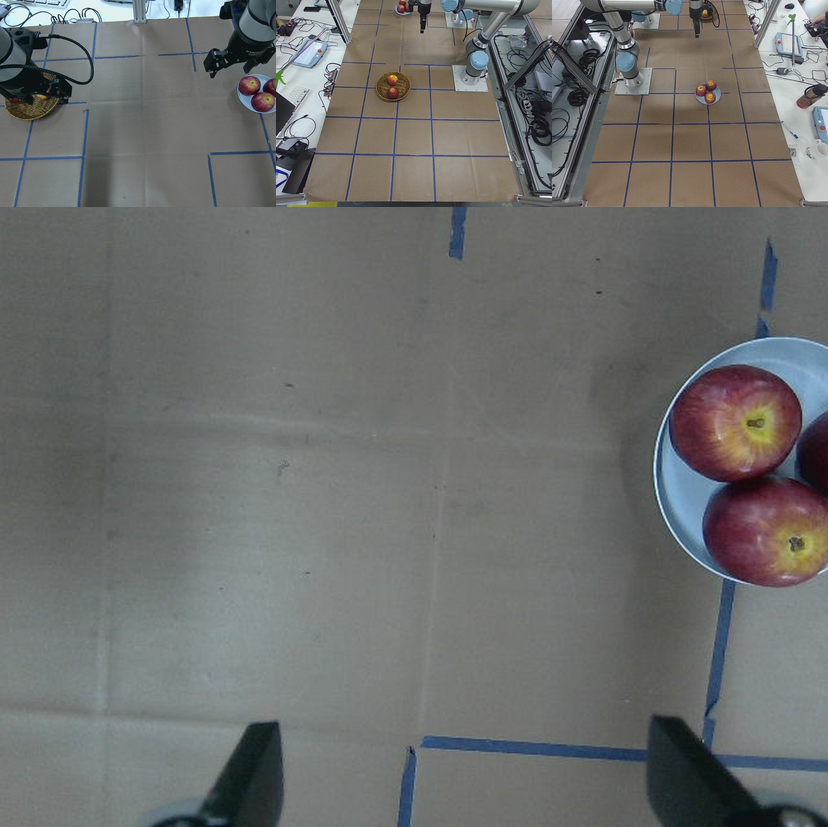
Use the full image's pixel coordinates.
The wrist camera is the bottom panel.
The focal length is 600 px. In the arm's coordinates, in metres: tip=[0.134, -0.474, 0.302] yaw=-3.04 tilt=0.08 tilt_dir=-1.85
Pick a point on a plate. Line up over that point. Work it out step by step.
Plate: at (680, 511)
Going straight down, the gripper lands at: (422, 577)
Gap right in the image ≈ 0.197 m
Gap up in the image ≈ 0.047 m
Image right, in the arm's axes = (cos(yaw), sin(yaw)) = (cos(-3.04), sin(-3.04)) = (-0.995, -0.101)
Image up, in the arm's axes = (-sin(yaw), cos(yaw)) = (0.101, -0.995)
Move = gap right * image right + gap up * image up = 0.197 * (-0.995, -0.101) + 0.047 * (0.101, -0.995) = (-0.191, -0.067) m
New position = tip + move = (0.134, -0.474) + (-0.191, -0.067) = (-0.057, -0.541) m
Length of the move = sqrt((-0.191)^2 + (-0.067)^2) = 0.202 m
Lined up to begin with (within 0.02 m)? 0.202 >= 0.02, so no
